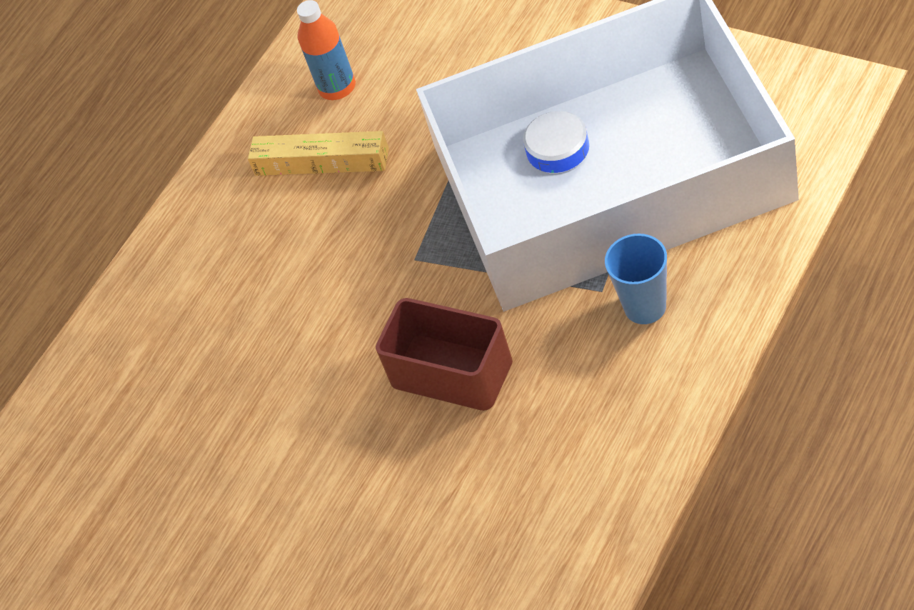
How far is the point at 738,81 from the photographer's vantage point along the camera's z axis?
7.419ft

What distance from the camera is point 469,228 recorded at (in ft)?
7.42

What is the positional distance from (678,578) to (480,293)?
71.4cm

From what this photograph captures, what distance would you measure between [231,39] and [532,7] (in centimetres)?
123.2

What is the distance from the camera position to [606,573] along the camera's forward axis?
1.97 metres

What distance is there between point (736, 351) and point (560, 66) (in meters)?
0.48

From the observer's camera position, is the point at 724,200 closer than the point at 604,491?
No

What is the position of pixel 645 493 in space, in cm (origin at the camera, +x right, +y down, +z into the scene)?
(21.8, 21.8, 201.4)

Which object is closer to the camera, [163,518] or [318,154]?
[163,518]

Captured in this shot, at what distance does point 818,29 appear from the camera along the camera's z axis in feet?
10.78

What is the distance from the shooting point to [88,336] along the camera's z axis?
2314mm

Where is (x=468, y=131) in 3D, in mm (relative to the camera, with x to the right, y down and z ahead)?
(16, -235, 2368)

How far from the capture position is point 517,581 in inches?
78.05

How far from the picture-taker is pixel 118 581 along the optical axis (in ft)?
6.85

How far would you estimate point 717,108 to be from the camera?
2.32 m

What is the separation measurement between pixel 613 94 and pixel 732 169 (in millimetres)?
301
